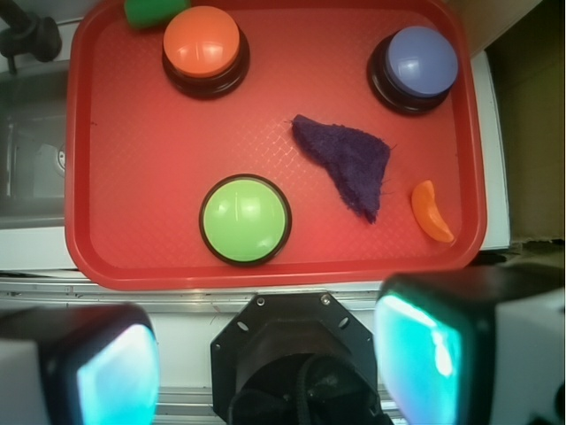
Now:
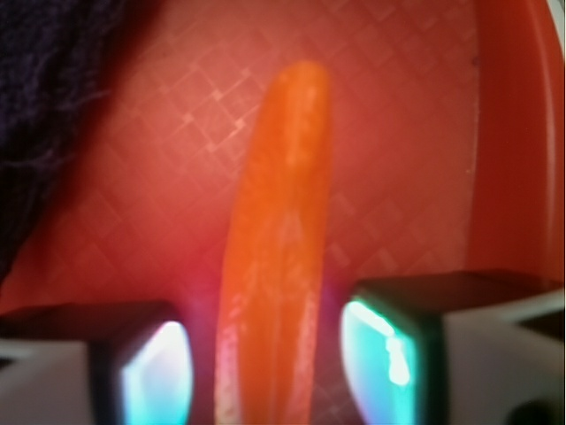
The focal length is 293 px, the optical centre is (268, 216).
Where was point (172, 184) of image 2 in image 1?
[398, 193]
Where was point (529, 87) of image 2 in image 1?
[472, 157]
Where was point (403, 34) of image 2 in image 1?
[440, 149]
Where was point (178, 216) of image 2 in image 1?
[400, 200]
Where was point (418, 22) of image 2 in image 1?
[443, 145]
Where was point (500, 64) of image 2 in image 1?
[465, 151]
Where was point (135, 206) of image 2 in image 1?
[391, 199]
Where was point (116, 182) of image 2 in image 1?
[386, 195]
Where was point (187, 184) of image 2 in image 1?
[401, 193]
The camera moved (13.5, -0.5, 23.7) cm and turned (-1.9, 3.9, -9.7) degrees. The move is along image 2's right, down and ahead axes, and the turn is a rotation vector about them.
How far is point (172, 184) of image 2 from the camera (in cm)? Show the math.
Match in image 1: (398, 193)
Lens distortion: small
Corrected for the turn = (398, 193) rotated by (1.9, -3.9, 9.7) degrees = (378, 204)
Parallax in x = 378 - 172 = 206 px
Pixels from centre = 378 - 268 = 110 px
Depth = (focal length · move right - pixels from centre · move ahead) / parallax = (293 · 13.5 - 110 · 23.7) / 206 = (3955.5 - 2607) / 206 = 1348.5 / 206 = 6.5 cm
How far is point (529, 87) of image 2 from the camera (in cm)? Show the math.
Match in image 1: (472, 157)
Lens distortion: too large to triangulate
Depth ≈ 6.0 cm
